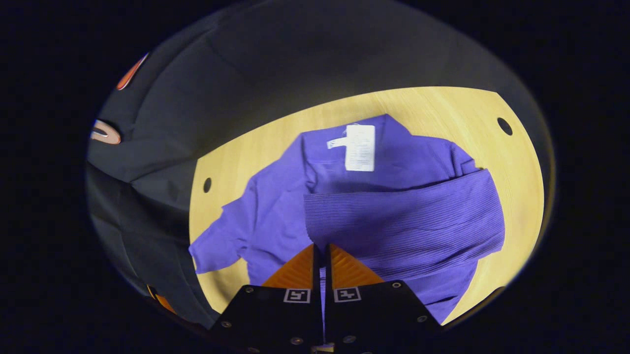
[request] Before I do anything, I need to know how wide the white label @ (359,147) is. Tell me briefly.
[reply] Just about 46 mm.
